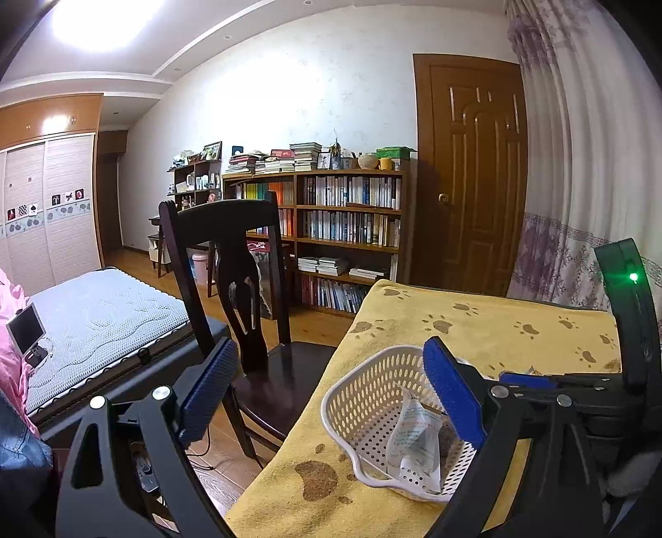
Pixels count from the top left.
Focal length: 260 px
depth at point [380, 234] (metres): 1.73
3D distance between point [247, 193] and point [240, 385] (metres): 1.88
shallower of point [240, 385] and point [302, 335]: point [240, 385]
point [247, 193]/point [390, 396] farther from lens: point [247, 193]
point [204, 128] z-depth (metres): 2.41
